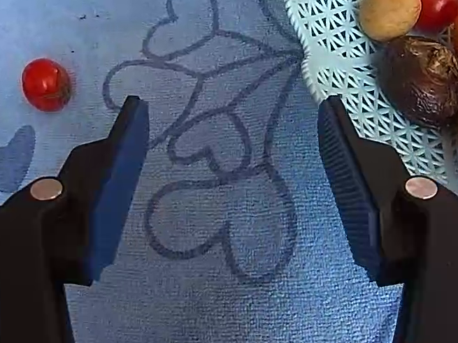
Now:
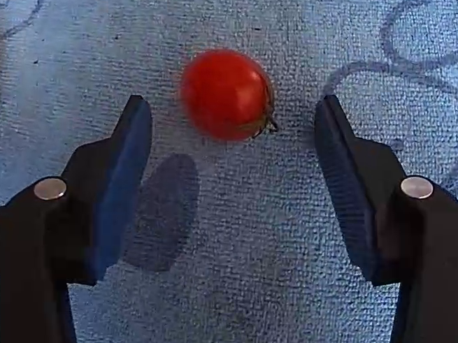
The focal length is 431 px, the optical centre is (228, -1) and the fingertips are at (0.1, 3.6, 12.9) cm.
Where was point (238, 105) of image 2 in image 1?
[44, 87]
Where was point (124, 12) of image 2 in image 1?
[1, 53]
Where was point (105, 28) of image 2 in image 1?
out of view
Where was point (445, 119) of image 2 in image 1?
[177, 87]
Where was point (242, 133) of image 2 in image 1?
[51, 104]
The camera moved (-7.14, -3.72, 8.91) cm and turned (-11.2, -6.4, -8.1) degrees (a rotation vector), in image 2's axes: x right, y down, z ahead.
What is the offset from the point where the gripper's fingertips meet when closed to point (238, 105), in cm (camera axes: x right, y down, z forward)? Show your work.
Match in image 1: (44, 87)
Lens distortion: too large to triangulate
Estimated depth ≈ 11.3 cm
Right of the camera = (x - centre x) × depth / focal length = (238 - 228) × 11.3 / 431 = 0.3 cm
Down from the camera = (y - centre y) × depth / focal length = (105 - (-1)) × 11.3 / 431 = 2.8 cm
Offset = (right, down, depth) - fingertips = (0.3, 2.8, 11.3) - (0.1, 3.6, 12.9) = (0.2, -0.8, -1.6) cm
If I closed now, would that point be between the fingertips? maybe
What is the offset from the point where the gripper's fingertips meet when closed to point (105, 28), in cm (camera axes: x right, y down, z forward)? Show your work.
Match in image 1: out of view, so can't triangulate
Estimated depth ≈ 15.8 cm
Right of the camera ≈ -4.7 cm
Down from the camera ≈ 1.1 cm
Offset = (right, down, depth) - fingertips = (-4.7, 1.1, 15.8) - (0.1, 3.6, 12.9) = (-4.8, -2.5, 2.9) cm
If I closed now, would that point be between the fingertips? no
